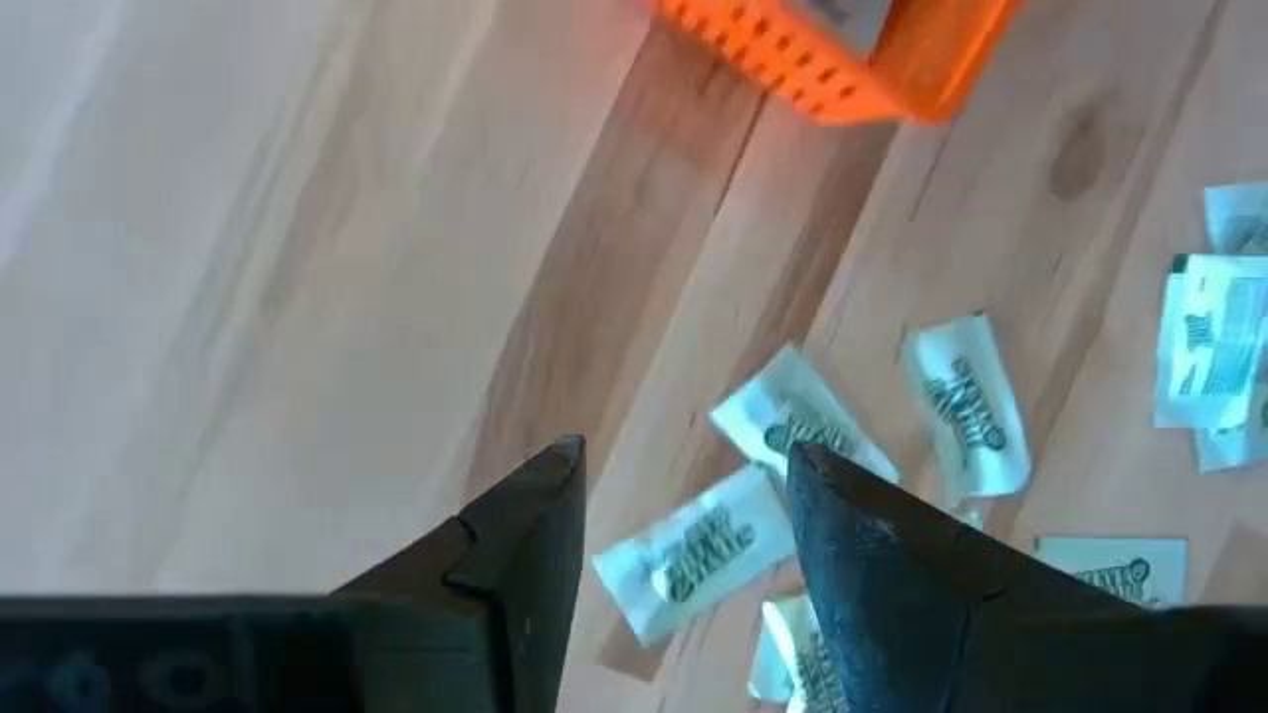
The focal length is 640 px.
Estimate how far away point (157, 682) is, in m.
0.04
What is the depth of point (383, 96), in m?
0.19
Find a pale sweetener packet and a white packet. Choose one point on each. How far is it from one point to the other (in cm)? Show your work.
Pale sweetener packet: pixel (953, 365), depth ≈ 21.7 cm
White packet: pixel (676, 567), depth ≈ 20.7 cm
Difference in the image plane ≈ 11.5 cm
Depth difference = 21.7 - 20.7 = 1.0 cm
Total distance = √(difference in the image plane² + depth difference²) = √(11.5² + 1.0²) = 11.5 cm
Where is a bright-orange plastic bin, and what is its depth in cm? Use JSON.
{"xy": [900, 92], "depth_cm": 15.3}
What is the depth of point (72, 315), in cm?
18.1
